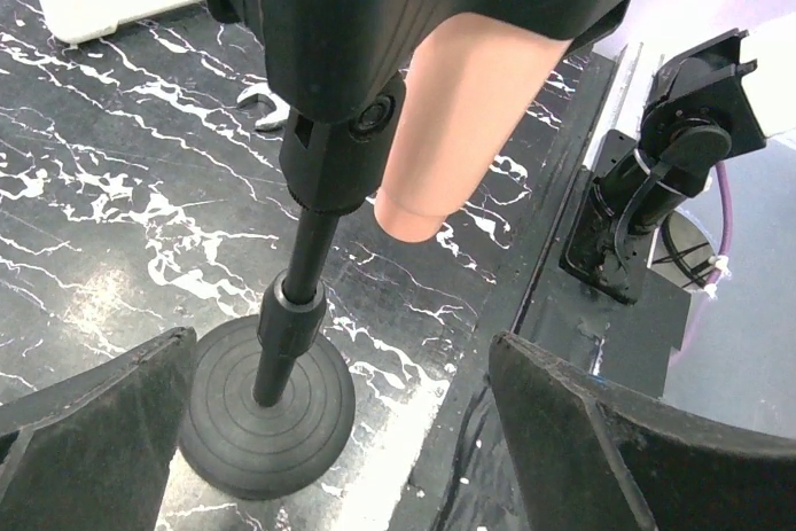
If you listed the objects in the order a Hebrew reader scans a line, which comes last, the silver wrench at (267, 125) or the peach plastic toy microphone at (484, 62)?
the silver wrench
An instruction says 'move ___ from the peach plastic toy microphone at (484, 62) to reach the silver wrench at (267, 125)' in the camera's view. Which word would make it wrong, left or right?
right
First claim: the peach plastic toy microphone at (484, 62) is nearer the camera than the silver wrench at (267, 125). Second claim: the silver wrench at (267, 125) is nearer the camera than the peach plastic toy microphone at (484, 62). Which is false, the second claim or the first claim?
the second claim
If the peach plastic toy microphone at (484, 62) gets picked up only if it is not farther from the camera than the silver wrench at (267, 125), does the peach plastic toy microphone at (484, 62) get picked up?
yes
